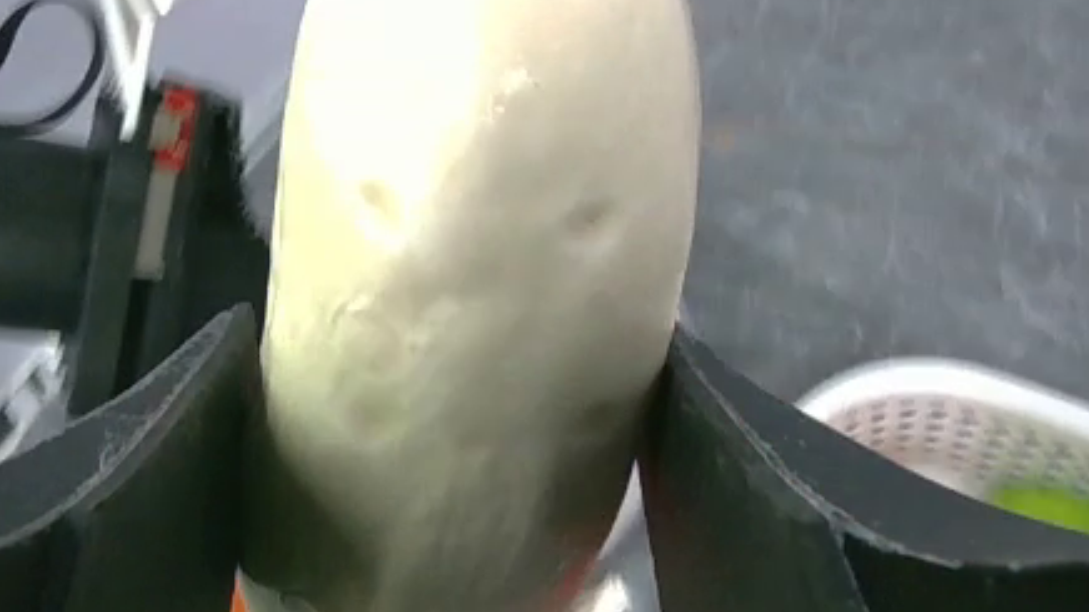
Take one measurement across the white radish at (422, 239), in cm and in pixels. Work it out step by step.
Physical size ≈ 4.8 cm
Endpoints: (276, 226), (686, 265)
Apparent size = √((686 − 276)² + (265 − 226)²) = 412 px
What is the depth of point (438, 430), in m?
0.106
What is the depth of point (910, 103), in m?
0.550
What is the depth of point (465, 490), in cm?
11.0
